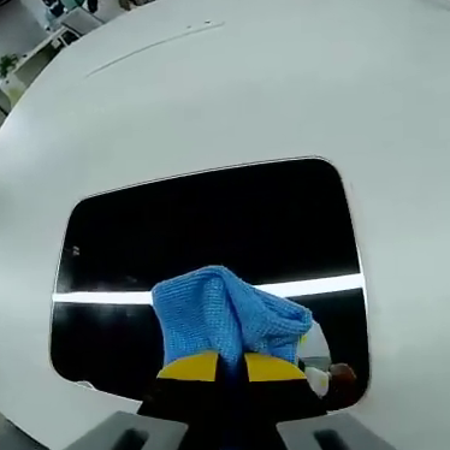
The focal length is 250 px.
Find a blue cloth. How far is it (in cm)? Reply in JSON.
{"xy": [207, 309], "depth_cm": 11.2}
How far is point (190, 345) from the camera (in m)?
0.113
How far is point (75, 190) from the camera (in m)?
0.226
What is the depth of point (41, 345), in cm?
17.3
